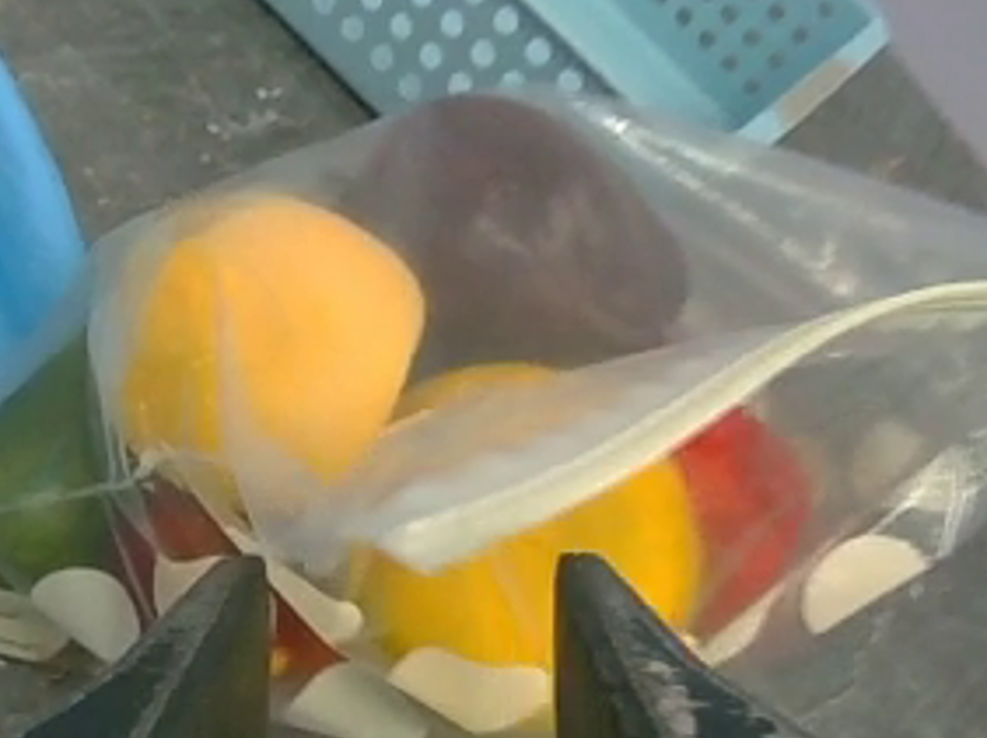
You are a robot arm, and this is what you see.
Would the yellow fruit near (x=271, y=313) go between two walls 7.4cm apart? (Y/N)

Y

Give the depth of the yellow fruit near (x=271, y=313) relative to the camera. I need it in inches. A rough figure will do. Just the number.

10

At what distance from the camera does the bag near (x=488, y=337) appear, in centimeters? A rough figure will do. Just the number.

29

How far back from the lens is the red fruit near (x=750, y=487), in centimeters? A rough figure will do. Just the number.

28

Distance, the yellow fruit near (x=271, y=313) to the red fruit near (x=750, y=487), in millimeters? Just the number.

106

